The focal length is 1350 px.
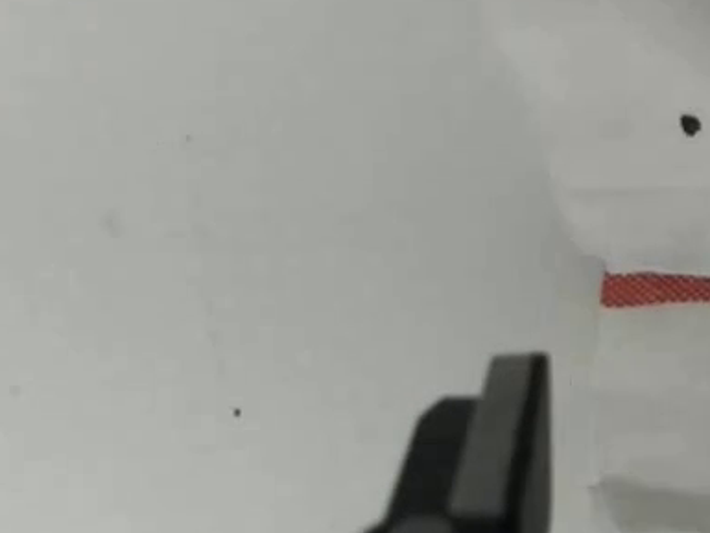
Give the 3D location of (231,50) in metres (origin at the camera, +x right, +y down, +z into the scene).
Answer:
(-0.027, -0.050, 0.329)

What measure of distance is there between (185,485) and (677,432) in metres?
0.126

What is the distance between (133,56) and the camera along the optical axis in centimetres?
33.1

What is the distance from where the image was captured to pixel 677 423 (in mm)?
344

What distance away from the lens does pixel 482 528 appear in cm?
11.6

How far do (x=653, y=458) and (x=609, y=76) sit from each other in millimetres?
107

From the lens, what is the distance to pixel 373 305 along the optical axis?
1.128 ft

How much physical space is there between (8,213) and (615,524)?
16.6 centimetres

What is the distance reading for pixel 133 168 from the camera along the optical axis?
1.114 feet

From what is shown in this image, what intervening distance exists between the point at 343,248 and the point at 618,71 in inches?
3.29

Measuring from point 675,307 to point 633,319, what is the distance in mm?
11

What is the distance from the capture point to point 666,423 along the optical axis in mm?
344

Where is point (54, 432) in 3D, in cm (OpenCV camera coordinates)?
(-7.2, 4.1, 36.1)

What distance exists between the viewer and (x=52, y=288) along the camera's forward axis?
350 mm

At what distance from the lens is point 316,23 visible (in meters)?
0.325

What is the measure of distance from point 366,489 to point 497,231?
77 millimetres

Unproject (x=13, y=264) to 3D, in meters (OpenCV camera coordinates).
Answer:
(-0.078, 0.000, 0.349)

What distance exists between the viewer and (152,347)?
1.156 ft
